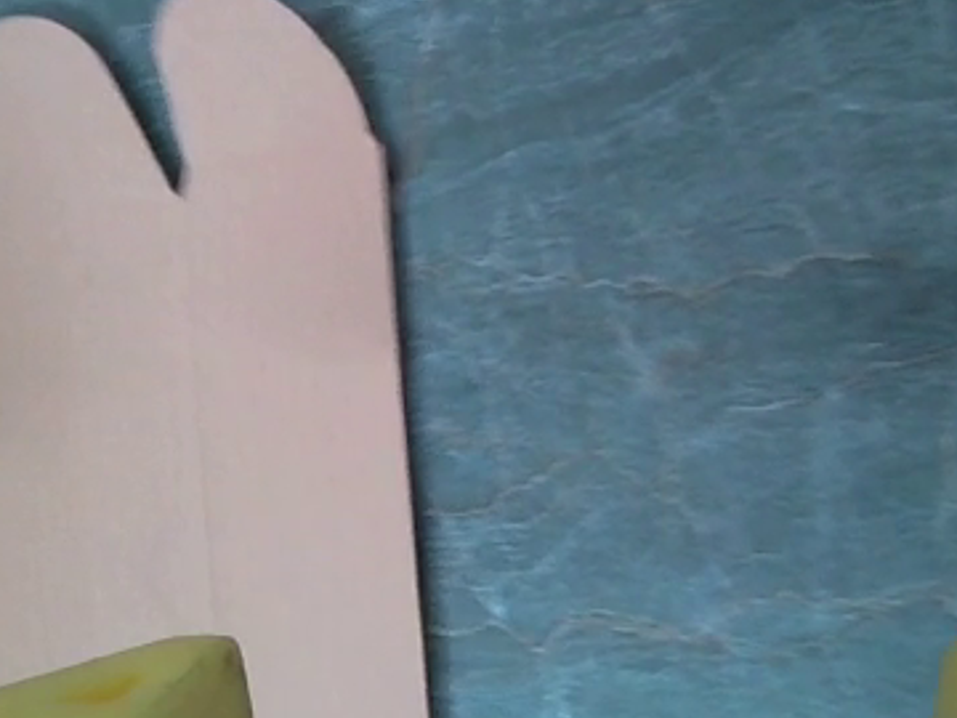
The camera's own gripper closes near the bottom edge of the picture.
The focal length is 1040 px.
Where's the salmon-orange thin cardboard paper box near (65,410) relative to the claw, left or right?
It's left for the salmon-orange thin cardboard paper box near (65,410).
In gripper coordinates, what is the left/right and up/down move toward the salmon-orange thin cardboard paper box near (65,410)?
To center the salmon-orange thin cardboard paper box near (65,410) on the tool axis, the gripper moves 10.1 cm left and 3.4 cm down.
